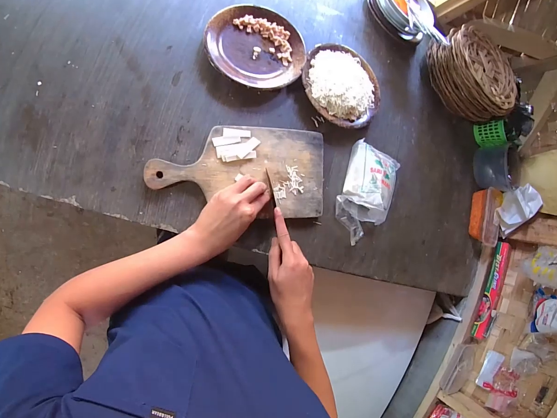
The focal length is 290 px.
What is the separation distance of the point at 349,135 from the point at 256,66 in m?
0.236

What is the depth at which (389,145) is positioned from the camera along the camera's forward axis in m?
0.617

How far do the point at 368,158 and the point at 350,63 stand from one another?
20.9cm

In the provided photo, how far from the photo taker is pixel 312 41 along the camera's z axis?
1.765 ft

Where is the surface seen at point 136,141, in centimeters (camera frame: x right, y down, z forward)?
(-23.6, -11.7, 43.0)

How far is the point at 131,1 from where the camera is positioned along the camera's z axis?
399mm

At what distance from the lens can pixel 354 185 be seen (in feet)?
1.821

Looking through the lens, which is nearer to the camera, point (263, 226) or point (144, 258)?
point (144, 258)

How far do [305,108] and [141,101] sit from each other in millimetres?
308

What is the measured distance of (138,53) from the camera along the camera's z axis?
41.8cm

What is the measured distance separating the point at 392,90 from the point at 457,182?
34.8 centimetres

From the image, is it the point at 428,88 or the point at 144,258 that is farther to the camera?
the point at 428,88

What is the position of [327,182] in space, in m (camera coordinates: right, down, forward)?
(0.099, -0.052, 0.562)

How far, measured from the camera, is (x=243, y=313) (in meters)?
0.389

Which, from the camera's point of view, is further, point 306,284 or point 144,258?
point 306,284

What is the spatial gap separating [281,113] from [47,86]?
451 mm

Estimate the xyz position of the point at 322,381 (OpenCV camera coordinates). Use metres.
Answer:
(0.089, 0.297, 0.429)

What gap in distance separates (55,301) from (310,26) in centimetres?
70.2

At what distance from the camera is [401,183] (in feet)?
2.077

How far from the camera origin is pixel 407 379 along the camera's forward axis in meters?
0.851

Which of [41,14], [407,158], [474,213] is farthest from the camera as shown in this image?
[474,213]

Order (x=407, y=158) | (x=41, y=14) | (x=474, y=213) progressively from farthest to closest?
(x=474, y=213)
(x=407, y=158)
(x=41, y=14)

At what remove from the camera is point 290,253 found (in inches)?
17.97
